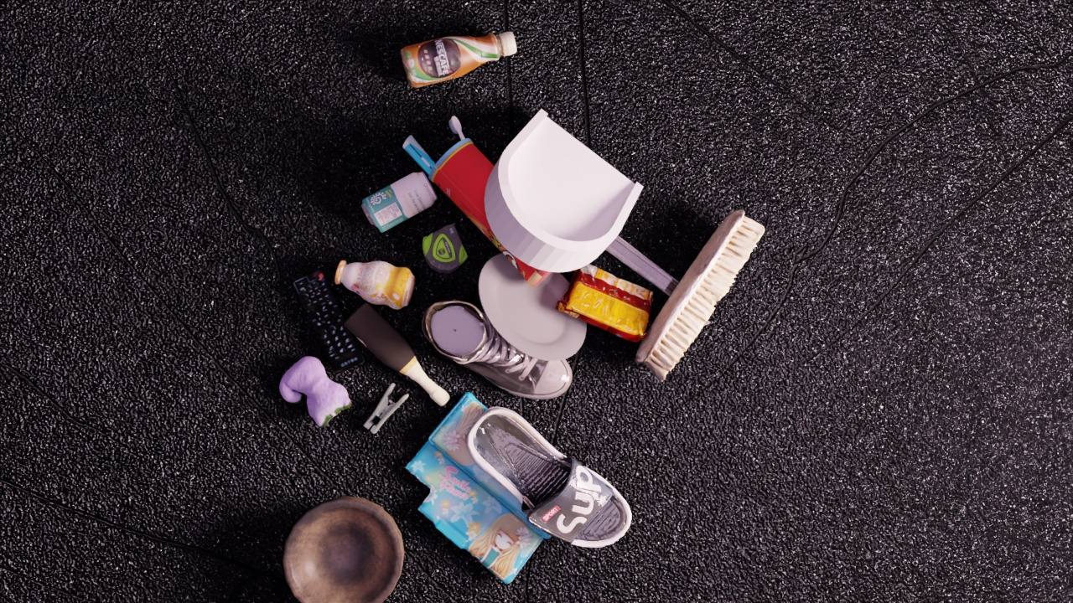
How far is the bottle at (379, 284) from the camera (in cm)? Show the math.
Edges: (335, 272), (412, 292)
Physical size across the view ~ 11.4 cm
Size in pixels = sqrt((412 - 335)**2 + (292 - 272)**2) = 80 px
Focal length ~ 770 px
Distance from the camera = focal length * physical size / size in pixels = 770 * 11.4 / 80 = 109.7 cm
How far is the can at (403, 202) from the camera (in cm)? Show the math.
Edges: (366, 217), (430, 183)
Physical size across the view ~ 10.5 cm
Size in pixels = sqrt((430 - 366)**2 + (217 - 183)**2) = 72 px
Distance from the camera = focal length * physical size / size in pixels = 770 * 10.5 / 72 = 112.3 cm
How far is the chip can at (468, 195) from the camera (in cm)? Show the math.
Edges: (443, 156), (550, 274)
Physical size across the view ~ 22.4 cm
Size in pixels = sqrt((550 - 443)**2 + (274 - 156)**2) = 159 px
Distance from the camera = focal length * physical size / size in pixels = 770 * 22.4 / 159 = 108.5 cm
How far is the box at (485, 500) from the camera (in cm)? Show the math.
Edges: (428, 437), (549, 538)
Physical size across the view ~ 22.7 cm
Size in pixels = sqrt((549 - 428)**2 + (538 - 437)**2) = 158 px
Distance from the camera = focal length * physical size / size in pixels = 770 * 22.7 / 158 = 110.6 cm
